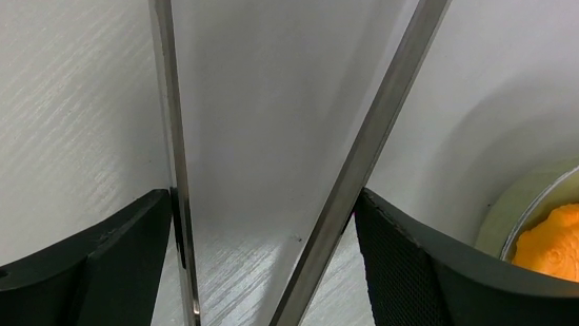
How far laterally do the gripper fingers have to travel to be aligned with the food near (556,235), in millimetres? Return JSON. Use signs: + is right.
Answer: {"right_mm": 109}
